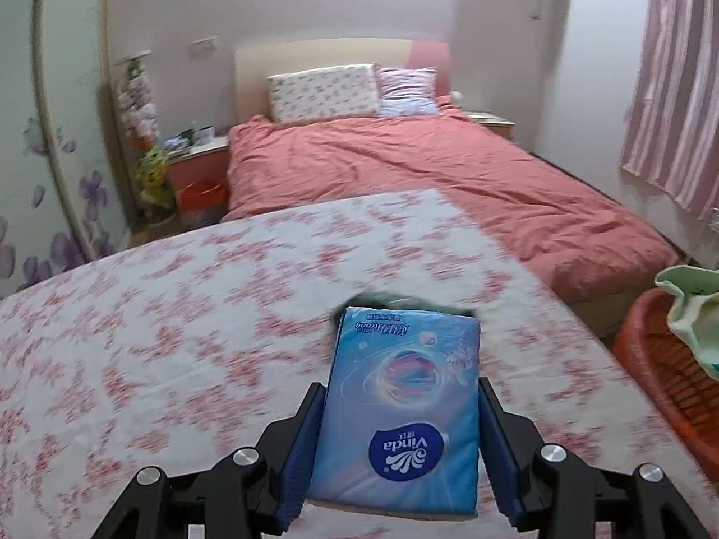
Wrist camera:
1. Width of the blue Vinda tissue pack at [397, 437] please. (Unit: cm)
4.7 cm
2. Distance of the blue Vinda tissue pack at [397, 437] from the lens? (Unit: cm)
9.7 cm
